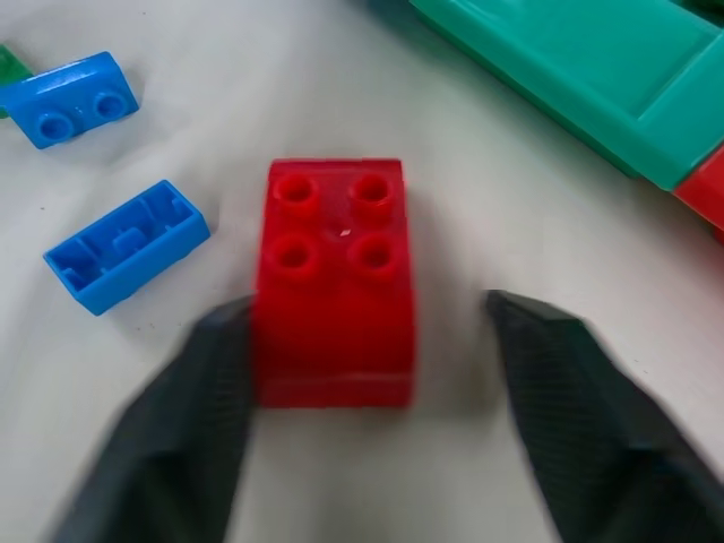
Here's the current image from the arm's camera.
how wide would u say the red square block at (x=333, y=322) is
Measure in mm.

roughly 30 millimeters

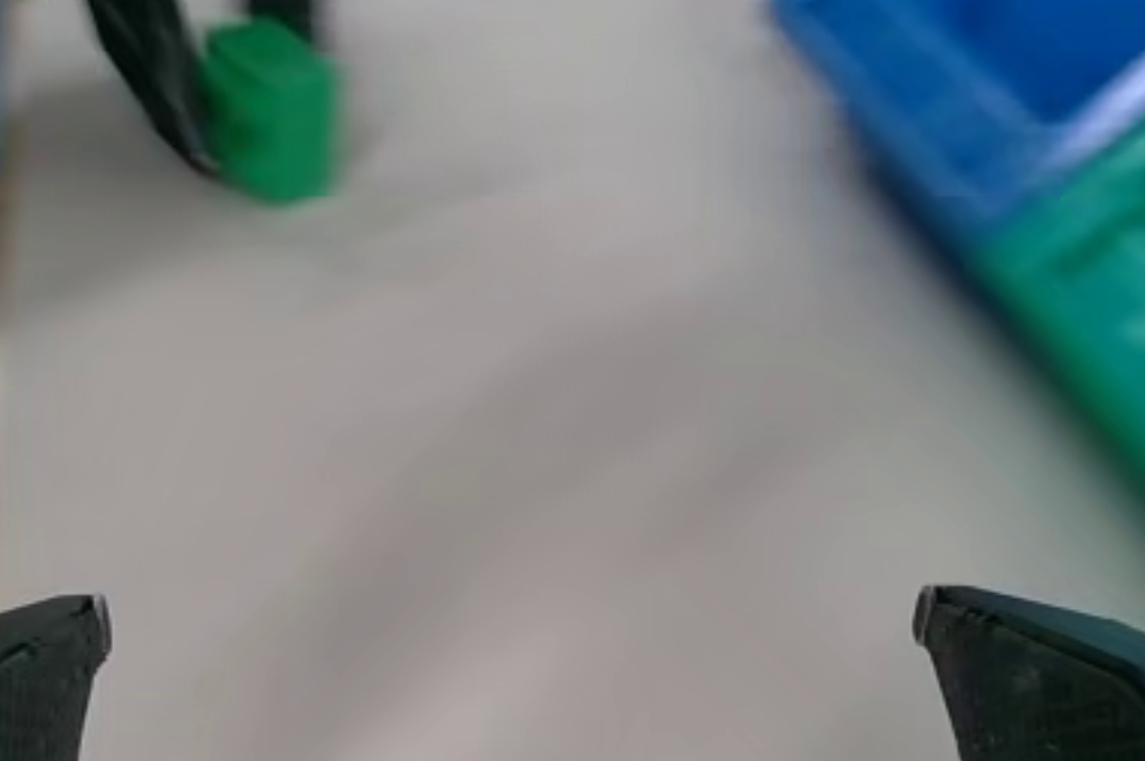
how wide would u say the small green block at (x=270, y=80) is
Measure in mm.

roughly 28 millimeters

